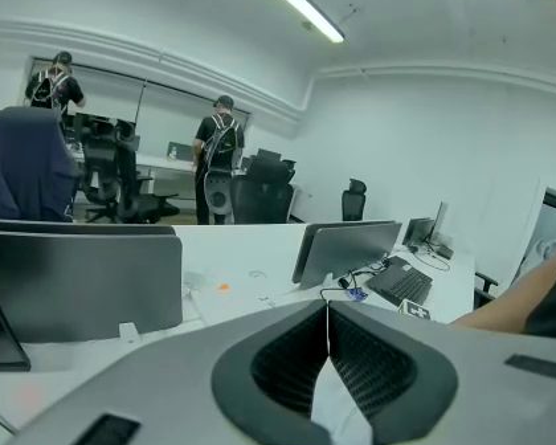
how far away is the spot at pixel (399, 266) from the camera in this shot 105.8 centimeters
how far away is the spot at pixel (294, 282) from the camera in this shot 72.1 centimeters
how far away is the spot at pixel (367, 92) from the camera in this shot 266.0 centimeters
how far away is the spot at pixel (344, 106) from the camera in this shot 303.4 centimeters
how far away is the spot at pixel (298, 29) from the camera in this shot 247.0 centimeters
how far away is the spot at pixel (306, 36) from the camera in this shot 257.4 centimeters
